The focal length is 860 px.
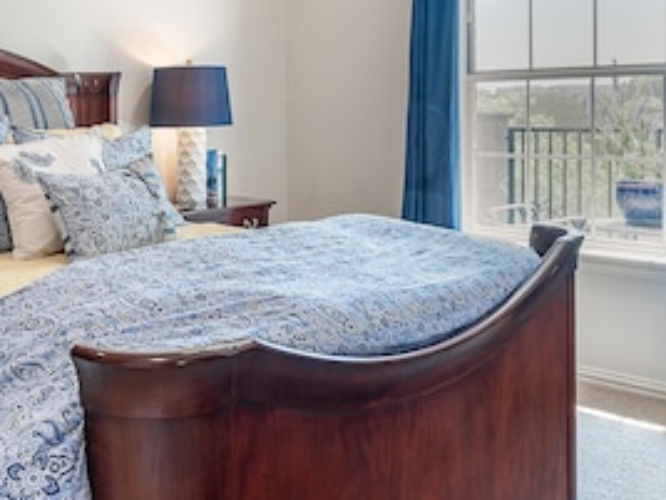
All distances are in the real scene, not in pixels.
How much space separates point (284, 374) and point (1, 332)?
592 millimetres

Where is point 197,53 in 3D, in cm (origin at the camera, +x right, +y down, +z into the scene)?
(-73, -105, 446)

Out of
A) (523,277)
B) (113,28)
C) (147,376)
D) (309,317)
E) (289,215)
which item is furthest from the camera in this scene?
(289,215)

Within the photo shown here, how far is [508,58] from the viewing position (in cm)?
439

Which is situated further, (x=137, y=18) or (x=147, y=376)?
(x=137, y=18)

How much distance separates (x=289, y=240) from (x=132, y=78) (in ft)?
6.87

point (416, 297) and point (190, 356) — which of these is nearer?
point (190, 356)

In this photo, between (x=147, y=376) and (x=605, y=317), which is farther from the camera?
(x=605, y=317)

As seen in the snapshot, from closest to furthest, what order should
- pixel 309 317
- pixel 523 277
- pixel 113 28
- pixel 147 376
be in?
pixel 147 376
pixel 309 317
pixel 523 277
pixel 113 28

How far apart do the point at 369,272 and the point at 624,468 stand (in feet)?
5.29

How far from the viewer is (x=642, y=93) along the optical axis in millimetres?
4054

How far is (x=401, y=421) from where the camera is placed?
175 centimetres

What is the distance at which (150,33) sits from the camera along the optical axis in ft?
13.8

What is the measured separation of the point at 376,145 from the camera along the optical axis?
473 centimetres

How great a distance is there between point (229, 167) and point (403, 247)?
253 centimetres

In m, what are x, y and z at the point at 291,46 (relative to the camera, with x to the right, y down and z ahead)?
(-0.25, -1.20, 4.98)

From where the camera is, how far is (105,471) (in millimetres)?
1265

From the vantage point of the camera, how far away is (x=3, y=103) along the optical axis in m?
3.12

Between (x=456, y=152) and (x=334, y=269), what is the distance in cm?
240

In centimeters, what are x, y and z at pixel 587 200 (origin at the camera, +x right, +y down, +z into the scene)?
(116, -25, 427)

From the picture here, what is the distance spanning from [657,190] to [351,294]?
2.64m

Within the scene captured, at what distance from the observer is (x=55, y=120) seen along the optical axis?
10.9 feet

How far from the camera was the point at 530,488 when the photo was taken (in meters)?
2.30
